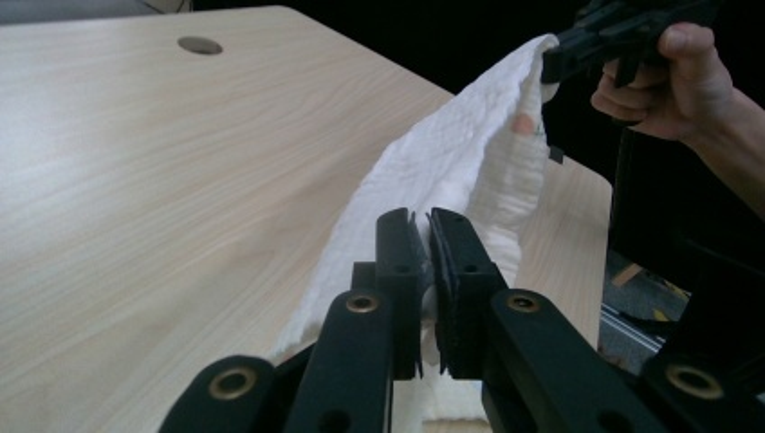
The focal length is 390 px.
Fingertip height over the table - 5.6 in
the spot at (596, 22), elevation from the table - 7.3 in
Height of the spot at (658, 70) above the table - 6.7 in
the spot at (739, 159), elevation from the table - 4.9 in
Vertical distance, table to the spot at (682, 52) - 7.5 in
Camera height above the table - 8.5 in
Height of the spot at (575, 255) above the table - 0.0 in
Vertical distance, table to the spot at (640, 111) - 5.4 in
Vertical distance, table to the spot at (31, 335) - 0.0 in
